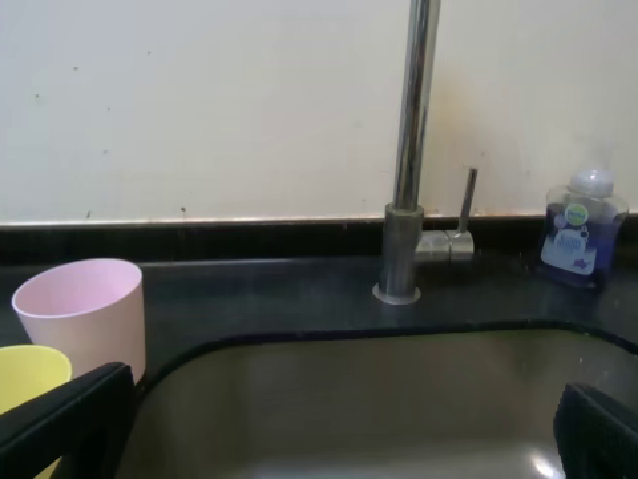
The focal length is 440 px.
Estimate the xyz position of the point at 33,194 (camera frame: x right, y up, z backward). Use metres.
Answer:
(-0.301, 0.047, -0.478)

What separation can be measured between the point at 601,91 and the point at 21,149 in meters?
0.63

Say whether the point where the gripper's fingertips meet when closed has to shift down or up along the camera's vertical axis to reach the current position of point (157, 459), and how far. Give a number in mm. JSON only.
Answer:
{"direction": "down", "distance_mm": 127}

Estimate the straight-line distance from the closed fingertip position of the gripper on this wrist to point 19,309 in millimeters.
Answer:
268

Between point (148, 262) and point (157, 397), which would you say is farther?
point (148, 262)

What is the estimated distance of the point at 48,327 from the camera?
0.28m

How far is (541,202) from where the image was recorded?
523 millimetres

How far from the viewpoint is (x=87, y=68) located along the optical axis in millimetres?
432

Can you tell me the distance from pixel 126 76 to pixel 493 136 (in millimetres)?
393

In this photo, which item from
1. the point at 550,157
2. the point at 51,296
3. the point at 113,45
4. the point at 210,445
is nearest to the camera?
the point at 51,296

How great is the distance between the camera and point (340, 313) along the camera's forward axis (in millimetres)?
408

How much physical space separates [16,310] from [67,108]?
24.7 cm

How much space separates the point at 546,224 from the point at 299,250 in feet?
0.91

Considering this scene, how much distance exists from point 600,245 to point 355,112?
295 mm

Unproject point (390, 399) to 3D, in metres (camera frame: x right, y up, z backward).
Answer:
(0.067, -0.149, -0.400)

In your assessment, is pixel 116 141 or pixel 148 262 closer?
pixel 116 141

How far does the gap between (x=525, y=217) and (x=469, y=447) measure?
267 mm

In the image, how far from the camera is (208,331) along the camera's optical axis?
390mm

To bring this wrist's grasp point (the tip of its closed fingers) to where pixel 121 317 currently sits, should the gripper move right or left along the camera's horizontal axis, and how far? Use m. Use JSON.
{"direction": "left", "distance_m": 0.137}

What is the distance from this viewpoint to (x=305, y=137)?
0.47 meters

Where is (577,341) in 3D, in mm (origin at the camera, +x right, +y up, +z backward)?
(241, -95, -389)

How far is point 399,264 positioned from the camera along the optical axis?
1.343ft

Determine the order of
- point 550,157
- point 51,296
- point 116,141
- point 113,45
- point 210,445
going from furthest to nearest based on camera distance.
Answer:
point 550,157 → point 116,141 → point 113,45 → point 210,445 → point 51,296

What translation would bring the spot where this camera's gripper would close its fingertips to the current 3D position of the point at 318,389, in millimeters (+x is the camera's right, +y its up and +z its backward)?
(-6, -100, -295)

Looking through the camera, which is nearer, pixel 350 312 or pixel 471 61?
pixel 350 312

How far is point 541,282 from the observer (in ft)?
1.50

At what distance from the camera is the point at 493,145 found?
1.610ft
